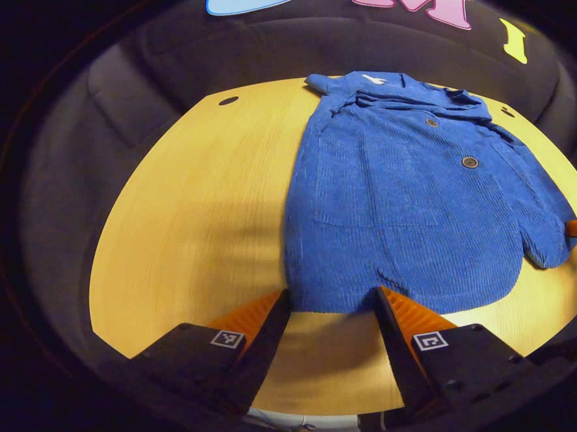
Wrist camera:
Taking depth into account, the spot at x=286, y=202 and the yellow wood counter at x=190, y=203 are 13.6 cm apart.
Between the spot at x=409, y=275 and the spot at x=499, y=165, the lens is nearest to the spot at x=409, y=275.
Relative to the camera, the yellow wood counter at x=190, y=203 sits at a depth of 25.6 cm.
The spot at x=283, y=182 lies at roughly 23.3 cm from the camera.
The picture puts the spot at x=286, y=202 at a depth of 21.2 cm.
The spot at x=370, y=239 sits 17.0 cm from the camera.
